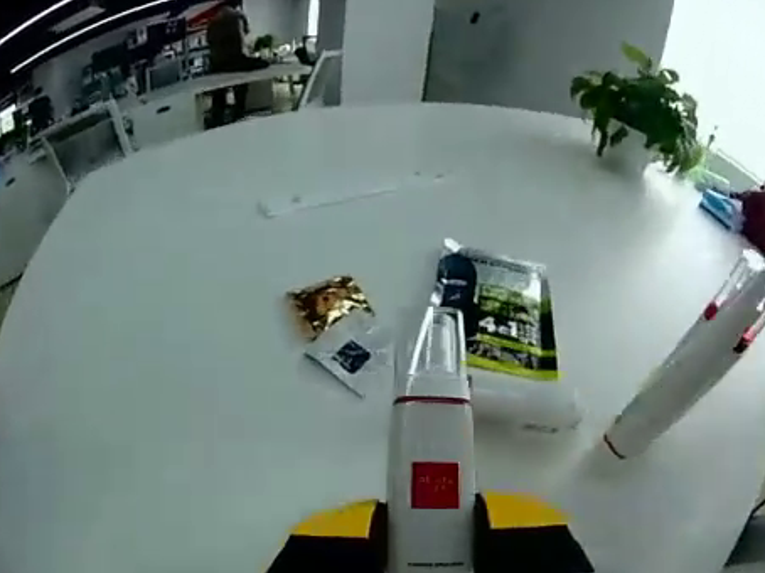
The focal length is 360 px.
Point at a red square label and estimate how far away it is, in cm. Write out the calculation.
Location: (432, 503)
Edges: (411, 485), (459, 485)
Apparent size = 459 - 411 = 48 px
True size ≈ 1.4 cm
Depth = focal length * true size / apparent size = 360 * 1.4 / 48 = 10.5 cm
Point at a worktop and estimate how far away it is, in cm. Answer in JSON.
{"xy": [171, 401], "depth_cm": 22.6}
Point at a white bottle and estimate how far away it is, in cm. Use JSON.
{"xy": [524, 401], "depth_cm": 22.5}
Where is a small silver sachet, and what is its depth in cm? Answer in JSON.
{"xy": [349, 354], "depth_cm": 27.1}
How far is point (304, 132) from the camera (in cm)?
66.9
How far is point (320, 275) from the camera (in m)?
0.34
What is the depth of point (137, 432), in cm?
20.3
